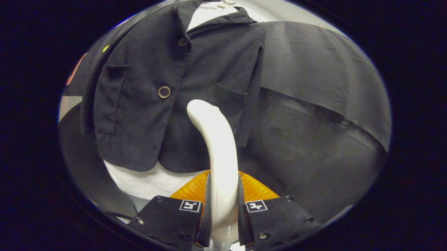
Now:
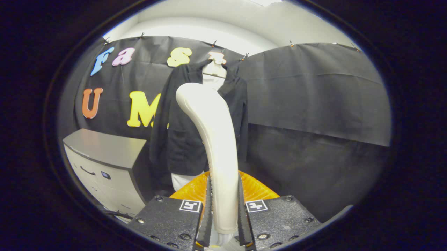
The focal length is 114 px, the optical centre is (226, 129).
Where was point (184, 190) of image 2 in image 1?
on the gripper
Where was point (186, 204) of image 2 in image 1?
on the gripper
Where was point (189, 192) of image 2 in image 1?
on the gripper
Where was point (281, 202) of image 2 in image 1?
on the gripper
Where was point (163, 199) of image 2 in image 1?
on the gripper
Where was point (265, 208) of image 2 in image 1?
on the gripper
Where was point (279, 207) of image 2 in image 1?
on the gripper
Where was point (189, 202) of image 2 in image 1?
on the gripper
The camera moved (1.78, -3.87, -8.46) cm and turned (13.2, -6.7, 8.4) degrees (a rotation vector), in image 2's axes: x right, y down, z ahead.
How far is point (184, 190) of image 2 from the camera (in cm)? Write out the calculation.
Match in image 1: it moves with the camera, so can't triangulate
Depth by eye ~ 8.7 cm
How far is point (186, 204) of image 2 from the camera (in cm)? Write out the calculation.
Match in image 1: it moves with the camera, so can't triangulate
Depth by eye ~ 6.1 cm
